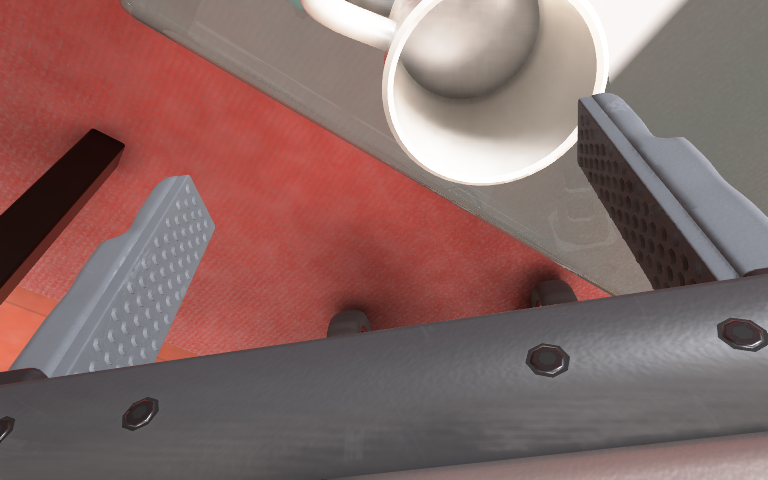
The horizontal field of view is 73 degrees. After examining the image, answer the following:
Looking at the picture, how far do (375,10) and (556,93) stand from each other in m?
0.086

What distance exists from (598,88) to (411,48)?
100 mm

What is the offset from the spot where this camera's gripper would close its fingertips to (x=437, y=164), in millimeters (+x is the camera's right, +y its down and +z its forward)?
(22, -9, 54)

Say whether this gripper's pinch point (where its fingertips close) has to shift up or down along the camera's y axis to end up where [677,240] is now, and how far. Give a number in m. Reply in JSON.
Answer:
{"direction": "down", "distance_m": 0.021}

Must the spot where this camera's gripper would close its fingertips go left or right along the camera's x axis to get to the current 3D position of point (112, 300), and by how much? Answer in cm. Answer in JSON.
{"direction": "left", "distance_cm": 5.7}

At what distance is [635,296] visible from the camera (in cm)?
6.4

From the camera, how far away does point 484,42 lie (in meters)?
0.250

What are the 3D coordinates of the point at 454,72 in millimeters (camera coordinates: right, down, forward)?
(35, -84, 259)

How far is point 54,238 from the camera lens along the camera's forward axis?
63.1 centimetres

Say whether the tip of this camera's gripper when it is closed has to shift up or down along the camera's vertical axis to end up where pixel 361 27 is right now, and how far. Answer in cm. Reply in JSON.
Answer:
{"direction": "up", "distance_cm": 5.3}

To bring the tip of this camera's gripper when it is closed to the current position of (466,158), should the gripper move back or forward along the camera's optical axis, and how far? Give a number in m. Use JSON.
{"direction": "forward", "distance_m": 0.067}

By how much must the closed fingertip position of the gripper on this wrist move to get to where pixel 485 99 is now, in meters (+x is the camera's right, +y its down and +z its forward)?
(0.052, -0.050, 0.110)

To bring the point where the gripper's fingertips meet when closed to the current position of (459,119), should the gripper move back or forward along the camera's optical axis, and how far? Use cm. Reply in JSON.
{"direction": "forward", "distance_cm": 9.7}

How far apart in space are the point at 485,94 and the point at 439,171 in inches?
3.25

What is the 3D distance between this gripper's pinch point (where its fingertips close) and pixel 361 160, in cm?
63.8

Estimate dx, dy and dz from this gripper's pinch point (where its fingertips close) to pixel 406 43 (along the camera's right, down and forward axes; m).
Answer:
(0.012, -0.074, 0.099)

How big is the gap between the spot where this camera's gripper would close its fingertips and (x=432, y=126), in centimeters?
8.9

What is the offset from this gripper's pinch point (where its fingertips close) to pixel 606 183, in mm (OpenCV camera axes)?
(54, 8, -28)

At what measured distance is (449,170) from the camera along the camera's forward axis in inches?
8.14

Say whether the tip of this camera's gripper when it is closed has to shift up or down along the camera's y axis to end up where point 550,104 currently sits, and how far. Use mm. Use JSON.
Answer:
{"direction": "up", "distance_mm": 36}
